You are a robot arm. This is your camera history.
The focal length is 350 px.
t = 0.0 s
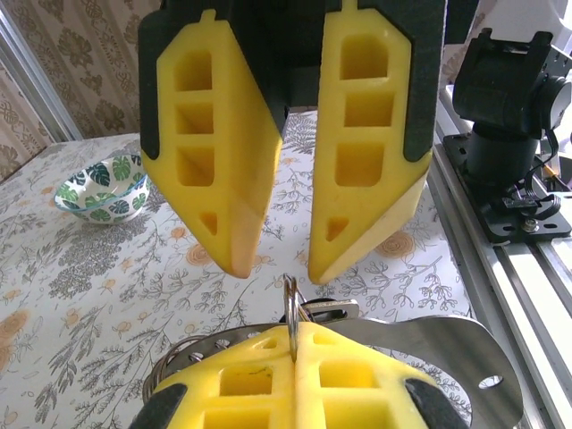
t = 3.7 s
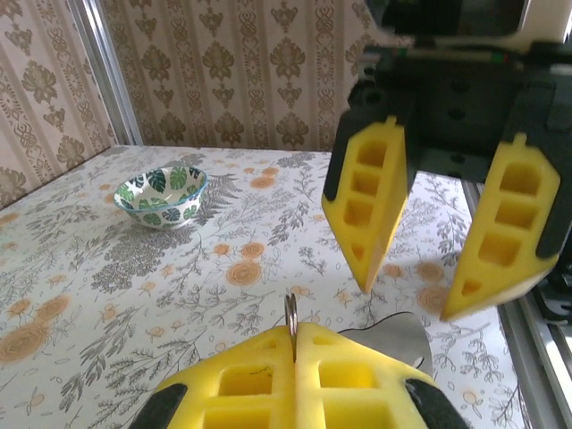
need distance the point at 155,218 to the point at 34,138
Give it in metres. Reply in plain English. Approximately 0.373 metres.
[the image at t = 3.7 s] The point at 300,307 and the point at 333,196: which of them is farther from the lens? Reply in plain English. I think the point at 300,307.
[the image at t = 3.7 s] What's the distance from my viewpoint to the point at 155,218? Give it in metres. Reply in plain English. Close to 0.434 metres.
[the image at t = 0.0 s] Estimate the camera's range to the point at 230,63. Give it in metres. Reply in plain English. 0.086 metres, roughly.
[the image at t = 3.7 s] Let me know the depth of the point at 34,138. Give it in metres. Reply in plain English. Maybe 0.619 metres.
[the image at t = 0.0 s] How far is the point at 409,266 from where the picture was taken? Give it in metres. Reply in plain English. 0.324 metres, roughly.
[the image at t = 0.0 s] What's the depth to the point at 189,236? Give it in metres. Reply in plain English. 0.413 metres.
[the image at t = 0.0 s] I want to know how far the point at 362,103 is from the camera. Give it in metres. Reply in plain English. About 0.080 metres.
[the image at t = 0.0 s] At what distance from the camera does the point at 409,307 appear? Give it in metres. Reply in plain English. About 0.290 metres from the camera.
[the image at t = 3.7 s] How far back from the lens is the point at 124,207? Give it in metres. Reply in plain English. Depth: 0.441 metres.
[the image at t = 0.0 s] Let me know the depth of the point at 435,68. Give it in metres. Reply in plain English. It's roughly 0.074 metres from the lens.
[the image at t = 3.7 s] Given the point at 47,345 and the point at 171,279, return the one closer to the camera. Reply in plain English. That would be the point at 47,345.
